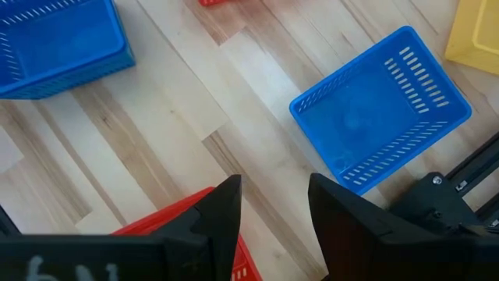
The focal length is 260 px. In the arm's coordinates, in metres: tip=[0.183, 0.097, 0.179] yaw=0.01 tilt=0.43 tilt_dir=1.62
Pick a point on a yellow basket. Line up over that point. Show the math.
Yellow basket: at (472, 50)
Spot straight below the gripper: (265, 169)
Error right in the image ≈ 0.223 m
Error up in the image ≈ 0.130 m
Image right, in the arm's axes = (cos(yaw), sin(yaw)) = (cos(0.01), sin(0.01)) = (1.000, 0.010)
Image up, in the arm's axes = (-sin(yaw), cos(yaw)) = (-0.010, 1.000)
Move = error right × image right + error up × image up = 0.223 × (1.000, 0.010) + 0.130 × (-0.010, 1.000) = (0.222, 0.132) m
Goal = tip + move = (0.183, 0.097) + (0.222, 0.132) = (0.405, 0.229) m
Distance to move = √(0.222² + 0.132²) = 0.258 m
Lined up before moving (within 0.02 m)? 0.258 ≥ 0.02, so no
